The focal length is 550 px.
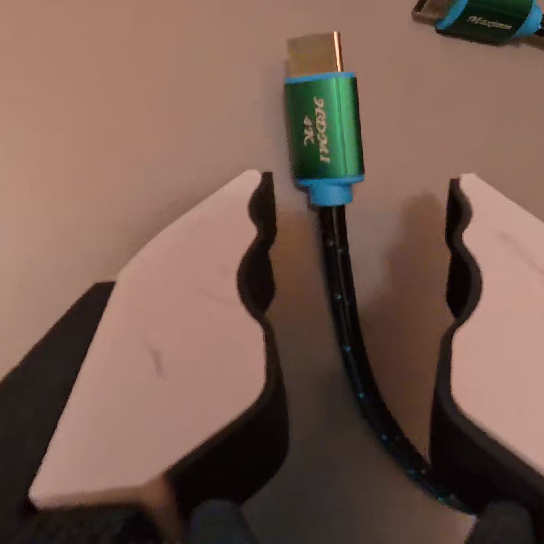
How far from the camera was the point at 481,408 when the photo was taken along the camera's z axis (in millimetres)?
69

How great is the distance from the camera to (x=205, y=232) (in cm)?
10.6

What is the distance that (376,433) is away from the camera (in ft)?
0.518

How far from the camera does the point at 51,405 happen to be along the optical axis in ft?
0.257

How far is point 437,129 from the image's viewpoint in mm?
164

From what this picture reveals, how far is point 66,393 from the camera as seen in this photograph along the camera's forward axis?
0.261 ft
